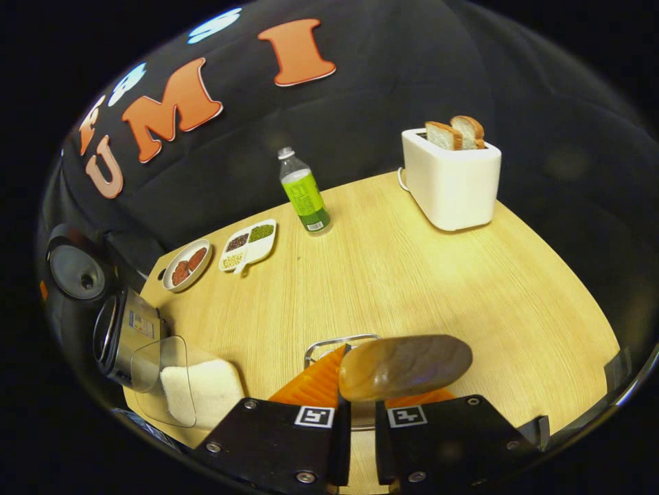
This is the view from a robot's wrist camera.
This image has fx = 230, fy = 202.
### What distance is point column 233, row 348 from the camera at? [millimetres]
Around 296 mm

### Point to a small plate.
column 187, row 265

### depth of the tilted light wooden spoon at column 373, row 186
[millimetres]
I don't see any tilted light wooden spoon in this image.

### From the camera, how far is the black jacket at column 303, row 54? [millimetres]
There isn't a black jacket in this view.

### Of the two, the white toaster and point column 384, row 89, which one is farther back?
Point column 384, row 89

